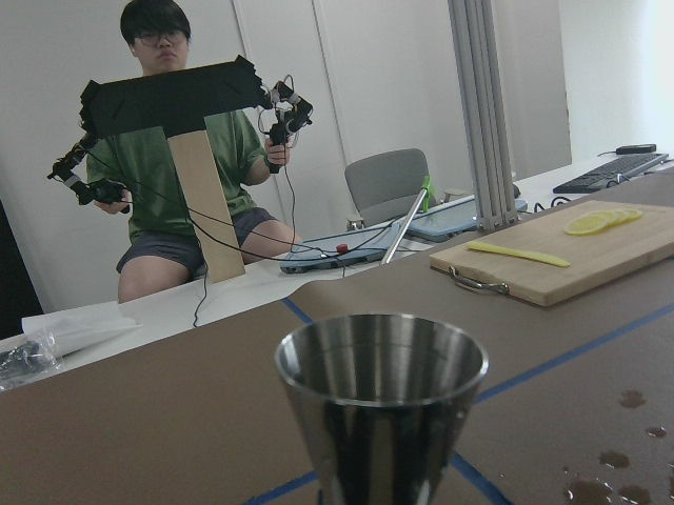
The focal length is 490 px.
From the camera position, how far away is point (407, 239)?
1302 mm

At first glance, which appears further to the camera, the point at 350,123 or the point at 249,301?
the point at 350,123

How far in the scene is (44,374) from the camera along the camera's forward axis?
2.878ft

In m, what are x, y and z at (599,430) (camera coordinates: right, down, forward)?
(0.180, 0.121, 0.336)

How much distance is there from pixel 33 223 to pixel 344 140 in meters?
1.623

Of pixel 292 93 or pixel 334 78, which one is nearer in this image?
pixel 292 93

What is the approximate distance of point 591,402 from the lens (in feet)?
1.198

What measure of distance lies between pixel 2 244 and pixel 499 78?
221.7 centimetres

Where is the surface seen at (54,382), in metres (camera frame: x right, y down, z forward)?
(-0.364, 0.164, 0.628)

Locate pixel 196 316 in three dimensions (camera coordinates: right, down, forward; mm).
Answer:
(-312, 135, 1082)

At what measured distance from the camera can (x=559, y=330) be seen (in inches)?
18.71

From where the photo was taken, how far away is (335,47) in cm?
268.3

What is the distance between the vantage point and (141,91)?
1.168 m

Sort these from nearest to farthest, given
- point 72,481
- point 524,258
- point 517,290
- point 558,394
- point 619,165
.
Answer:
1. point 558,394
2. point 72,481
3. point 517,290
4. point 524,258
5. point 619,165

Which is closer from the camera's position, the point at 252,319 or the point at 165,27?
the point at 252,319

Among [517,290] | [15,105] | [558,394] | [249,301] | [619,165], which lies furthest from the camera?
[15,105]

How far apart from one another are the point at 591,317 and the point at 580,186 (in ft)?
3.386

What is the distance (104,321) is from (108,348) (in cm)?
9.3

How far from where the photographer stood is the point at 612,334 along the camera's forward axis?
1.473 feet

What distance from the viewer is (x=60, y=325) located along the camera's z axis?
100.7 centimetres

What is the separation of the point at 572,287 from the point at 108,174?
60.40 inches

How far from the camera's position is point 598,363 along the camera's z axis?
41.1cm

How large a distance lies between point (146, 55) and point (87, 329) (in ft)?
3.356
